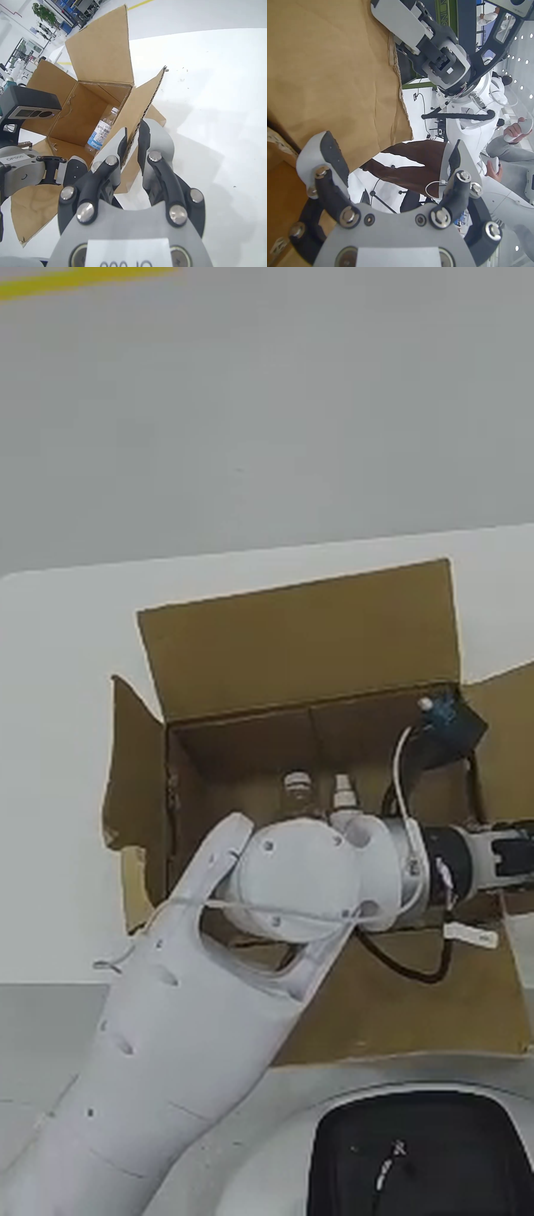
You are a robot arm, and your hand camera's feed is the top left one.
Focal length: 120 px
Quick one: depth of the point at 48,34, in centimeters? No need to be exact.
approx. 528 cm
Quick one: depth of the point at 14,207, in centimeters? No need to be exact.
approx. 24 cm
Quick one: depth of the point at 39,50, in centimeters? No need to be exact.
approx. 529 cm
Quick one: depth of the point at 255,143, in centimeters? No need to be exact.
approx. 21 cm
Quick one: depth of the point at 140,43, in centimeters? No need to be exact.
approx. 55 cm
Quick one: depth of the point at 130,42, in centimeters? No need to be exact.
approx. 61 cm
